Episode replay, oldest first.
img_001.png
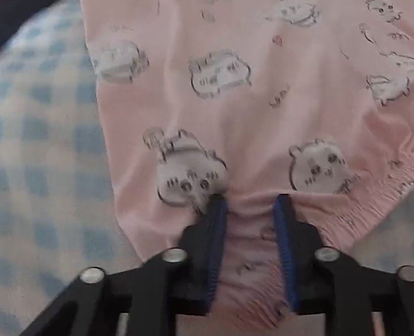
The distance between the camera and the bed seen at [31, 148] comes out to 0.130 metres.
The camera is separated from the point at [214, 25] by 0.181 metres.
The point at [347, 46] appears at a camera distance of 0.170 metres.
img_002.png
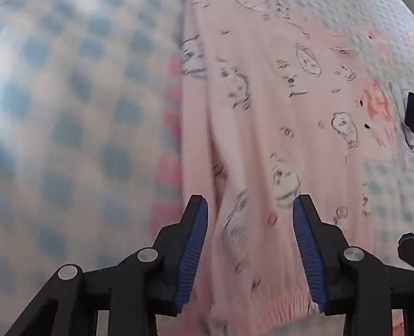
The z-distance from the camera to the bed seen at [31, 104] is 0.111 metres.
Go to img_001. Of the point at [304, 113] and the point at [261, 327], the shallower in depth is the point at [261, 327].
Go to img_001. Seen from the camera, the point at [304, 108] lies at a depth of 0.144 metres.
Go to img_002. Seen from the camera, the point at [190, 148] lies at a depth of 0.166 metres.
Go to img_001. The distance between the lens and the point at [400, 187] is 0.123 metres.
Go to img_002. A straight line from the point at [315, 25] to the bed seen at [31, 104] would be 0.390 metres long.
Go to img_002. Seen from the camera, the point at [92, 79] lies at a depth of 0.137 metres.
